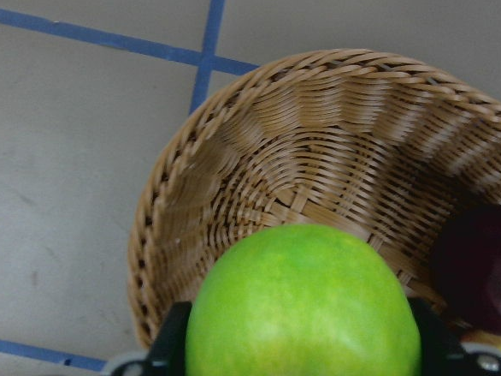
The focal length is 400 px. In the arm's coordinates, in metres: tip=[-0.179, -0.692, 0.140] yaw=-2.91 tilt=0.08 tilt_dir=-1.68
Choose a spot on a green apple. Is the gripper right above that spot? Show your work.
Green apple: at (301, 299)
Going straight down, the gripper lands at: (295, 313)
Error right in the image ~ -0.001 m
Error up in the image ~ 0.018 m
Image right, in the arm's axes = (cos(yaw), sin(yaw)) = (cos(-2.91), sin(-2.91)) = (-0.973, -0.230)
Image up, in the arm's axes = (-sin(yaw), cos(yaw)) = (0.230, -0.973)
Move = error right * image right + error up * image up = -0.001 * (-0.973, -0.230) + 0.018 * (0.230, -0.973) = (0.005, -0.017) m
New position = tip + move = (-0.179, -0.692) + (0.005, -0.017) = (-0.174, -0.709) m
Distance to move = sqrt(0.005**2 + (-0.017)**2) = 0.018 m
Lined up (within 0.02 m)? 0.018 < 0.02, so yes
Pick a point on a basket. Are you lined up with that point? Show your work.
Basket: at (363, 142)
Going straight down, the gripper lands at: (295, 313)
Error right in the image ~ 0.060 m
Error up in the image ~ 0.072 m
Image right, in the arm's axes = (cos(yaw), sin(yaw)) = (cos(-2.91), sin(-2.91)) = (-0.973, -0.230)
Image up, in the arm's axes = (-sin(yaw), cos(yaw)) = (0.230, -0.973)
Move = error right * image right + error up * image up = 0.060 * (-0.973, -0.230) + 0.072 * (0.230, -0.973) = (-0.042, -0.084) m
New position = tip + move = (-0.179, -0.692) + (-0.042, -0.084) = (-0.221, -0.776) m
Distance to move = sqrt((-0.042)**2 + (-0.084)**2) = 0.094 m
Lined up (within 0.02 m)? 0.094 >= 0.02, so no
